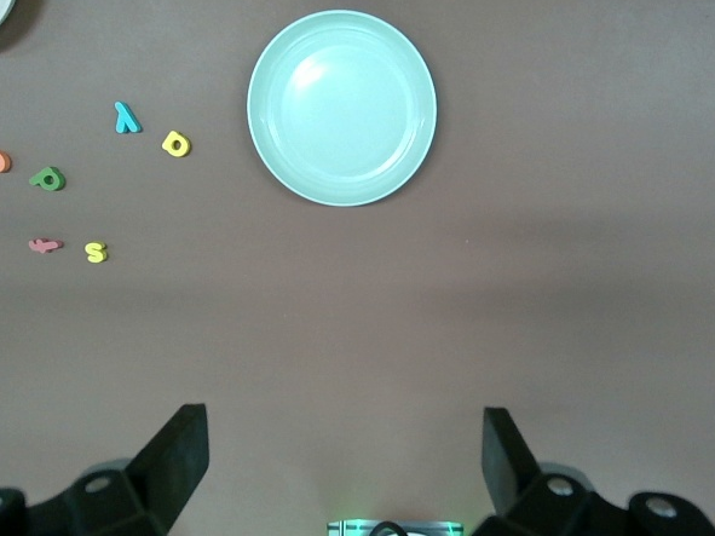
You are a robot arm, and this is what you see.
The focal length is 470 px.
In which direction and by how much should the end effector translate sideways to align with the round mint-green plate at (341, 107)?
left: 28 millimeters
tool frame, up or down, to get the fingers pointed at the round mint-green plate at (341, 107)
up
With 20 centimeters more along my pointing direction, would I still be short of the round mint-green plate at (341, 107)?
yep
